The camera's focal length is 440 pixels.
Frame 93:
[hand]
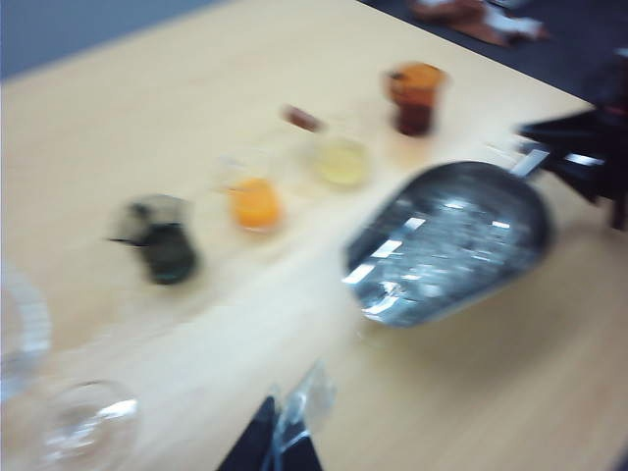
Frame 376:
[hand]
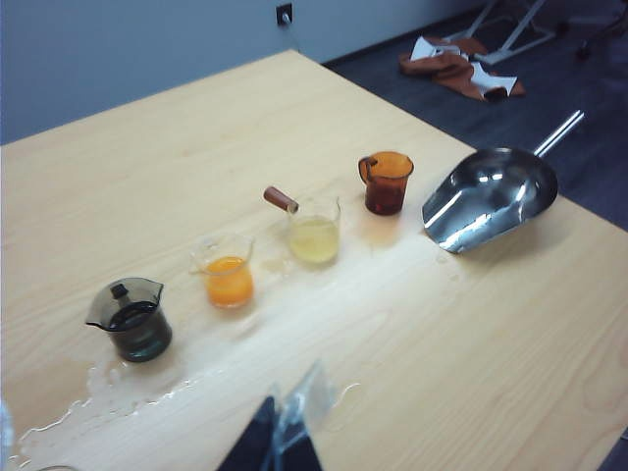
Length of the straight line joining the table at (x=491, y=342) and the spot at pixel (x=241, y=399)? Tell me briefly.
Roughly 0.246m.
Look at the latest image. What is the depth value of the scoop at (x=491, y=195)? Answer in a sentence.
I'd say 0.558m.
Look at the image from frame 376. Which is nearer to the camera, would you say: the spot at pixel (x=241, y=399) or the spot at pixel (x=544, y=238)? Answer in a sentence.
The spot at pixel (x=241, y=399) is closest.
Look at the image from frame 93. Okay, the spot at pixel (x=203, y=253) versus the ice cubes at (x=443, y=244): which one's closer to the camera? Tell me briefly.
the ice cubes at (x=443, y=244)
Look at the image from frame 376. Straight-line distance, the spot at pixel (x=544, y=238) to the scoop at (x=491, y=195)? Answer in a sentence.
I get 0.081m.
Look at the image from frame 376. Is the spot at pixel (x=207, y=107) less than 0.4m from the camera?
no
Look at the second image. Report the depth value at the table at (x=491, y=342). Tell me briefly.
About 0.442m.
